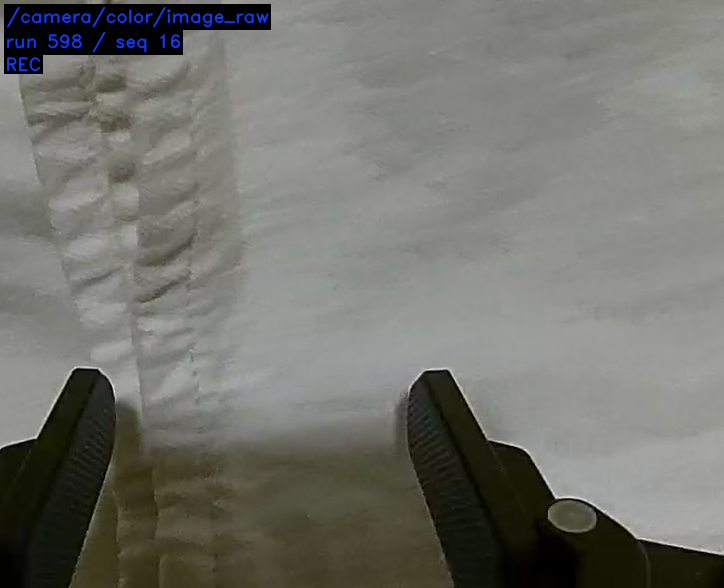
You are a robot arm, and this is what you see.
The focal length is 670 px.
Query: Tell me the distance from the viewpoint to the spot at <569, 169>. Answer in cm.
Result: 13.2
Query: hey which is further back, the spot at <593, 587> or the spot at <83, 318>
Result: spot at <83, 318>
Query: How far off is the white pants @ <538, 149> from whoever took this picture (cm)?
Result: 13.3
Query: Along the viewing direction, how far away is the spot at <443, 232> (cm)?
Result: 13.6
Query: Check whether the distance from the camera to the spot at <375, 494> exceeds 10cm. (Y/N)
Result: Y
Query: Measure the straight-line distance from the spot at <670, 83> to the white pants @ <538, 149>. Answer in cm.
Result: 3.3
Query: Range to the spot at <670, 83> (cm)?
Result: 12.8
